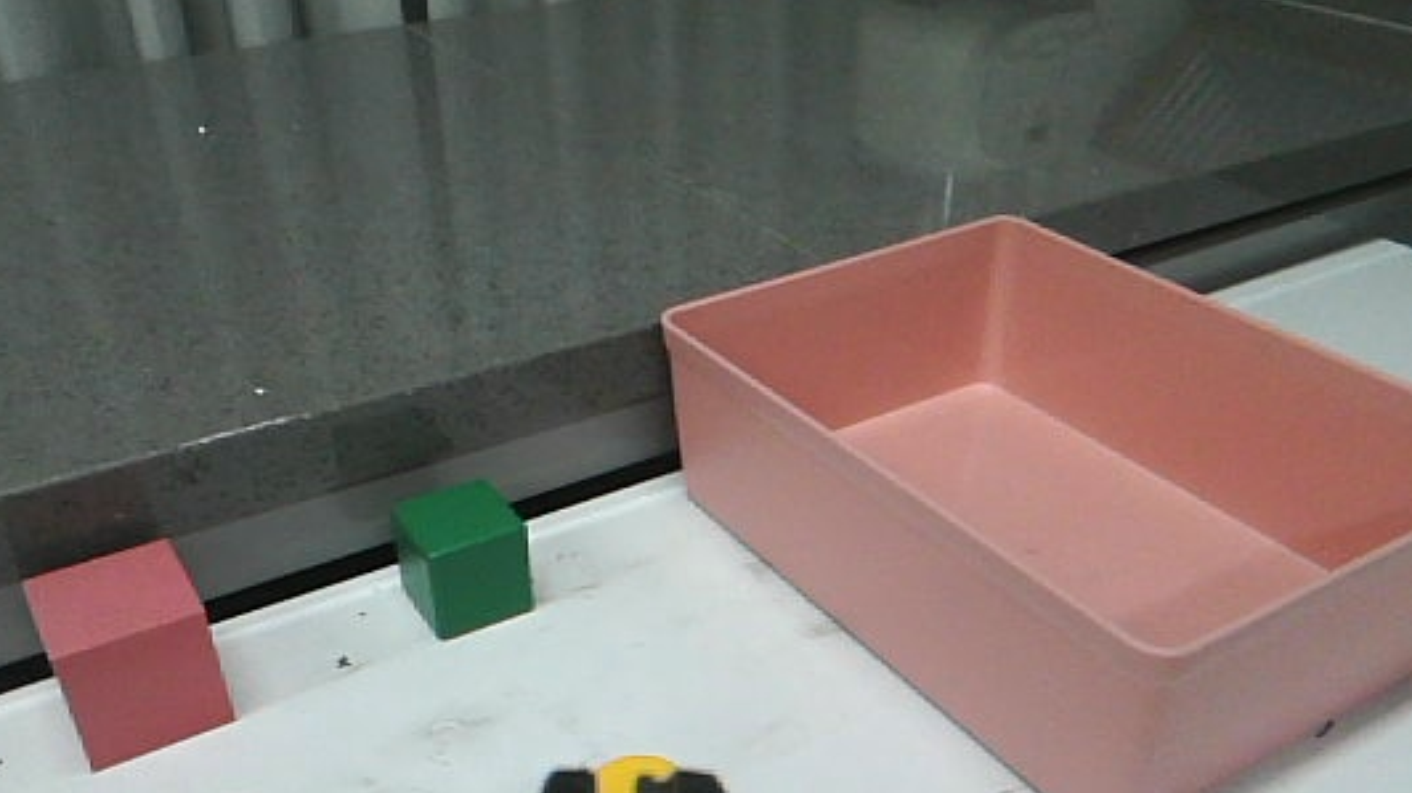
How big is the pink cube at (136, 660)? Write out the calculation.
True span ≈ 8.1 cm
Edge pixels: (98, 559), (167, 743)
Span in the image = √((167 − 98)² + (743 − 559)²) = 197 px
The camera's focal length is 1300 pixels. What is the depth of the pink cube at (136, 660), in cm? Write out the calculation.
Depth = focal length × true span ÷ span in the image = 1300 × 8.1 ÷ 197 = 53.5 cm
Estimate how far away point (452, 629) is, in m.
0.592
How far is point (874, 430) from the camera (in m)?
0.739
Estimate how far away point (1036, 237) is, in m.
0.719
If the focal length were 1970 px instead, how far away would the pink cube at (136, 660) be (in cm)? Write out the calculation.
Depth = focal length × true span ÷ span in the image = 1970 × 8.1 ÷ 197 = 81.0 cm
